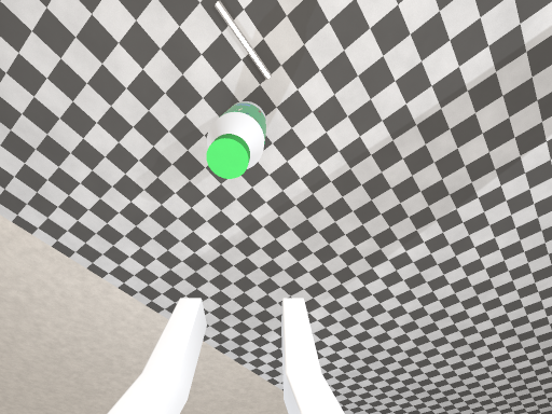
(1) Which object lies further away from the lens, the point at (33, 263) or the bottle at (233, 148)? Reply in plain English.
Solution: The point at (33, 263), it's more distant.
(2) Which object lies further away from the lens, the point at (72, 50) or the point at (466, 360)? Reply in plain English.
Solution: The point at (466, 360), it's more distant.
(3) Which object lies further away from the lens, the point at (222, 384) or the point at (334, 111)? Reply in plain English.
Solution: The point at (222, 384), it's more distant.
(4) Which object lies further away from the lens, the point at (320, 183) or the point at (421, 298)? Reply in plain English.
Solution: The point at (421, 298), it's more distant.
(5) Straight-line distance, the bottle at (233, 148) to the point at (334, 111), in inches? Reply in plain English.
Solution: About 6.3 inches, straight-line.
